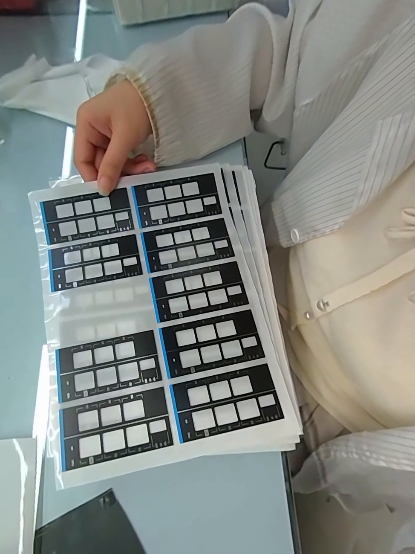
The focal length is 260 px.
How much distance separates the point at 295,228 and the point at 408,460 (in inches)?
8.94

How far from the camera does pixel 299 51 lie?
0.309 metres

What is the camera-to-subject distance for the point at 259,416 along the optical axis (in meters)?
0.221

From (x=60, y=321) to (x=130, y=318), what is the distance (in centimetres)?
6.5

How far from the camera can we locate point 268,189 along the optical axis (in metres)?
0.818

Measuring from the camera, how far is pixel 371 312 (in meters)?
0.239

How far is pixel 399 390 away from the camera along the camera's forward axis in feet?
0.742

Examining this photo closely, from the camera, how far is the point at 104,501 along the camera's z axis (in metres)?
0.202

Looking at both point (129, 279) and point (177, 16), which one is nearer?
point (129, 279)

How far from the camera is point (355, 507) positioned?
39.8 cm

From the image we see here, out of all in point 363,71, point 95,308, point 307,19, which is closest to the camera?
point 95,308

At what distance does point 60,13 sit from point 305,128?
41.3cm

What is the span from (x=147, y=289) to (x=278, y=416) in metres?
0.161

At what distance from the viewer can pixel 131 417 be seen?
0.207m

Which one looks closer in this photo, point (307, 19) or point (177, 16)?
point (307, 19)

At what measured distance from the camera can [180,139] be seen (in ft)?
0.910

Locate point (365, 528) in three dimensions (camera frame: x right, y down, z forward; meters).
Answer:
(0.233, 0.383, 0.409)

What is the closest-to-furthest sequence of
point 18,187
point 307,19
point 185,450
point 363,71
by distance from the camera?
point 185,450
point 363,71
point 307,19
point 18,187

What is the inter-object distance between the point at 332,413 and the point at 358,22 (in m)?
0.389

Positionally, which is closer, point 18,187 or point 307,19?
point 307,19

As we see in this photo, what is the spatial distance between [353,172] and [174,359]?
0.219m

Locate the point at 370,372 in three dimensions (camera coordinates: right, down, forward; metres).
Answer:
(0.143, 0.088, 0.251)

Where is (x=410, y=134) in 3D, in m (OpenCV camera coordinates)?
(0.132, -0.093, 0.198)
